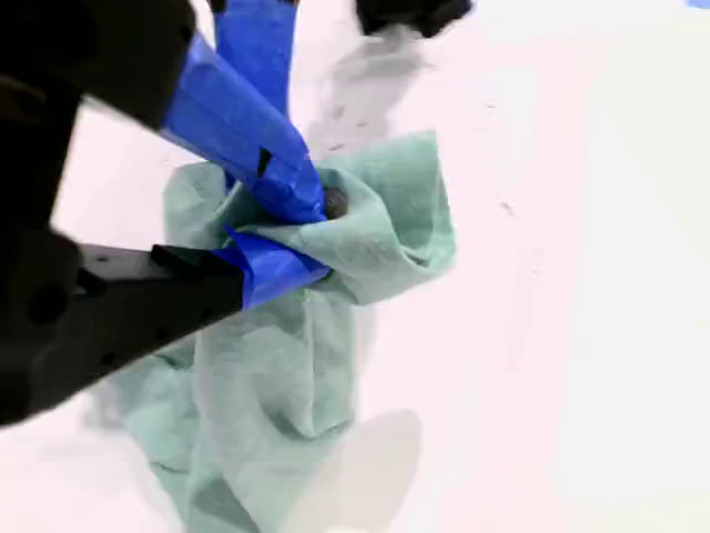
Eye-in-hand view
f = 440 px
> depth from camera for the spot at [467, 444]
The camera is 0.194 m from the spot at [467, 444].
